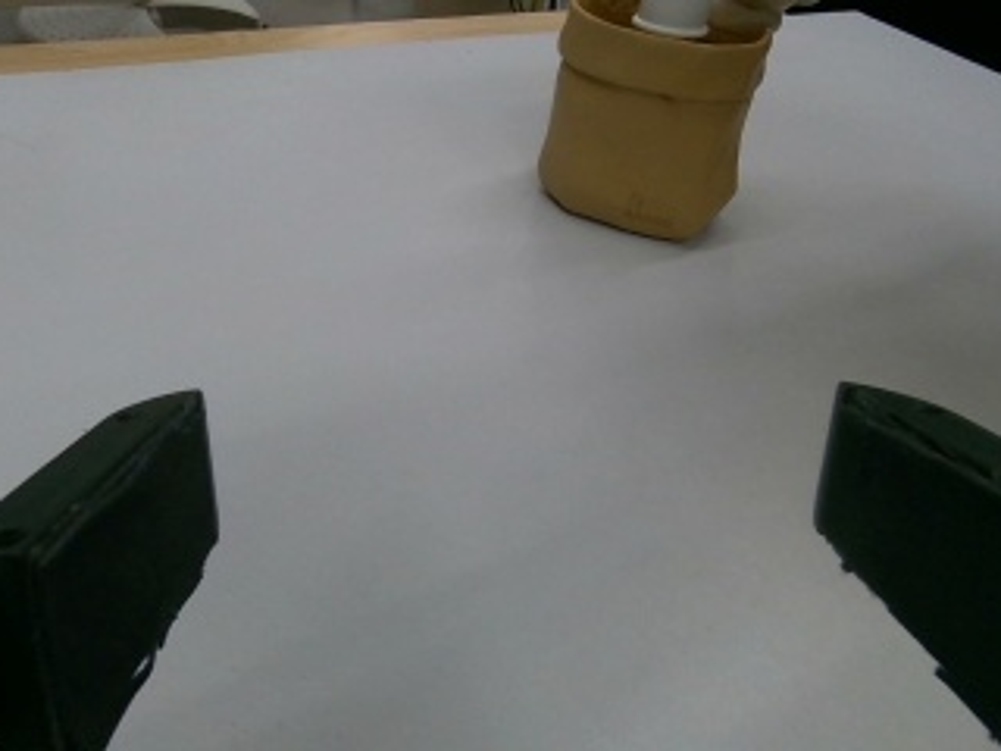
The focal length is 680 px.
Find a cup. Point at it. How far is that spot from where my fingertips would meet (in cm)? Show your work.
Where the fingertips would meet: at (502, 420), depth ≈ 11.4 cm
Cup: at (649, 132), depth ≈ 25.2 cm
Forward = object depth - fingertip depth = 25.2 - 11.4 = 13.8 cm
Right of the fingertips ≈ 6.6 cm
Down from the fingertips ≈ -9.8 cm
Total distance = √(forward² + right² + down²) = √(13.8² + 6.6² + (-9.8)²) = 18.2 cm
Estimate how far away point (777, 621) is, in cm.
16.6
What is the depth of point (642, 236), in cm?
28.4
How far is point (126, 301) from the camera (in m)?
0.225
